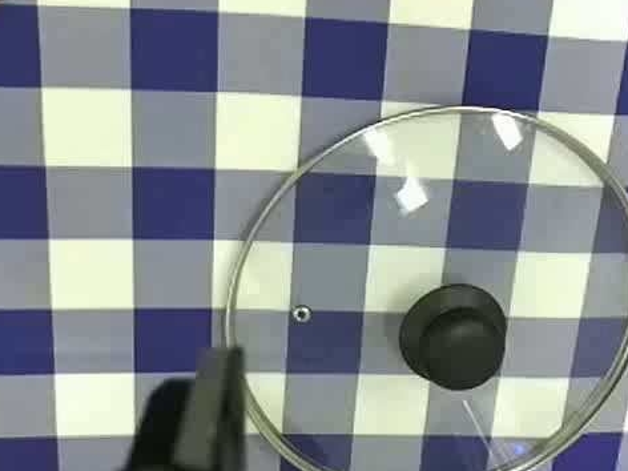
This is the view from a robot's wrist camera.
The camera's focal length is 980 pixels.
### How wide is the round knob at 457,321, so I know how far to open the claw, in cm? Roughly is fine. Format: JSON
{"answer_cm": 6}

